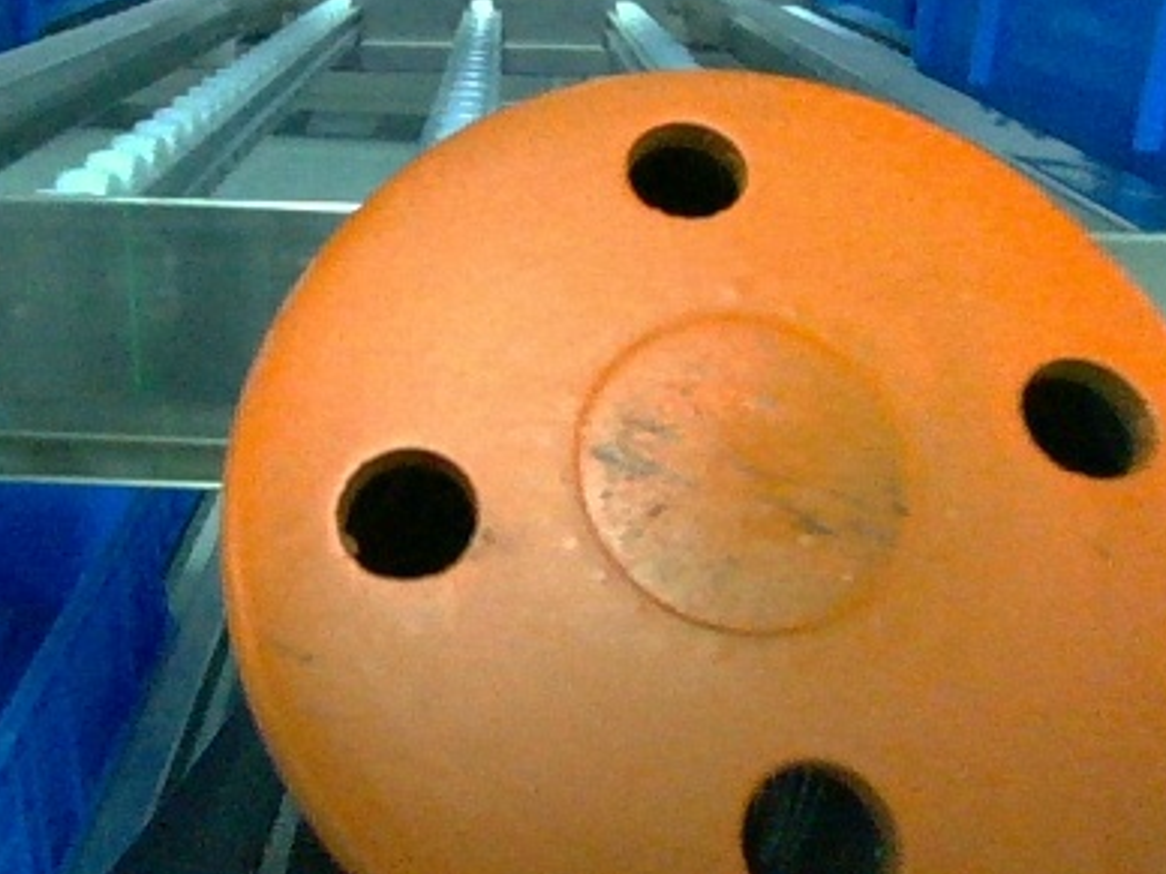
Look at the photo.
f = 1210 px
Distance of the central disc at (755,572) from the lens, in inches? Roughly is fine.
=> 3 inches.
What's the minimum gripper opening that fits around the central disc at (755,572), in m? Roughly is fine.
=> 0.02 meters.
